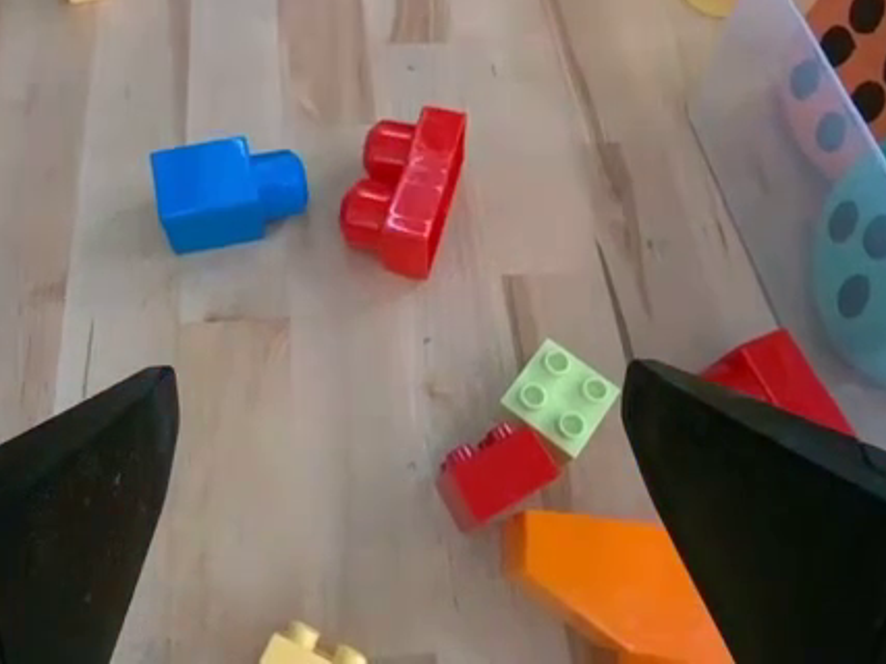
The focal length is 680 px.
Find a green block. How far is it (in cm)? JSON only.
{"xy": [561, 395], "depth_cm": 23.8}
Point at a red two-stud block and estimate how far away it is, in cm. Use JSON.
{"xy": [764, 370], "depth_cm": 23.2}
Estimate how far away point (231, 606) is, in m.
0.225
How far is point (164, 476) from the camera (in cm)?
10.0
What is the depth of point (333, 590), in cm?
22.8
